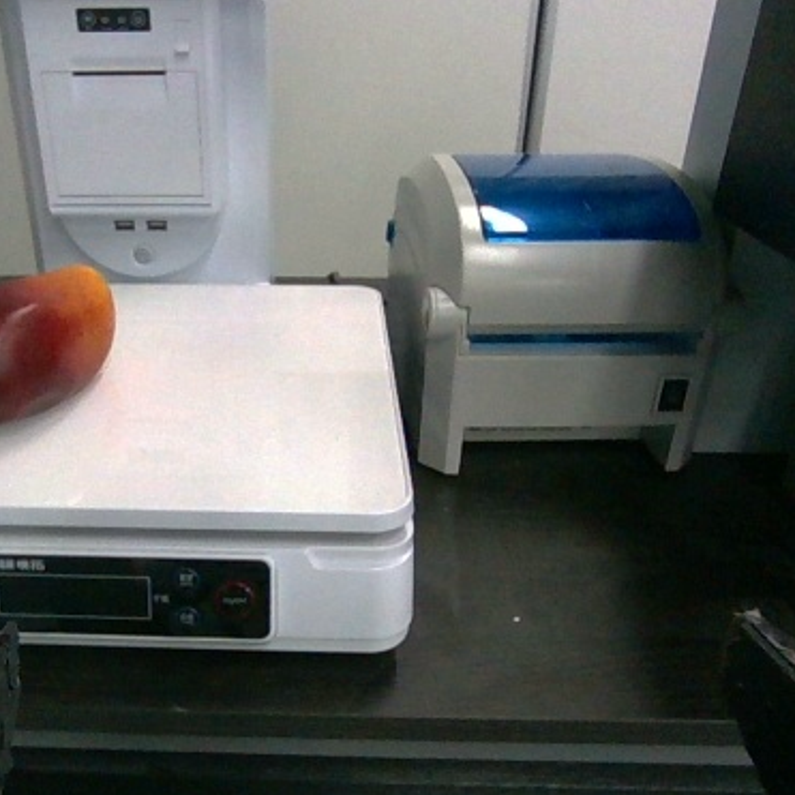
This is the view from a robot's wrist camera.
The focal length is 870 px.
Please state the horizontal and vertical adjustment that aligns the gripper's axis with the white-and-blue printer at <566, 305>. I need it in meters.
0.144 meters right and 0.097 meters down
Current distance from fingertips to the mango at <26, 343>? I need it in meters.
About 0.337 meters
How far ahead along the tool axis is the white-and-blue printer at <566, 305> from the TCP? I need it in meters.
About 0.397 meters
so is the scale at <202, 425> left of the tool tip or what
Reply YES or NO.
YES
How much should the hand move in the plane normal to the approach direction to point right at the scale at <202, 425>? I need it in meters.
0.054 meters left and 0.126 meters down
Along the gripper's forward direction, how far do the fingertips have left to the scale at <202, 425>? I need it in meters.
About 0.301 meters
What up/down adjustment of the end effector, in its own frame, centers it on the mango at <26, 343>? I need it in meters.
0.082 meters down
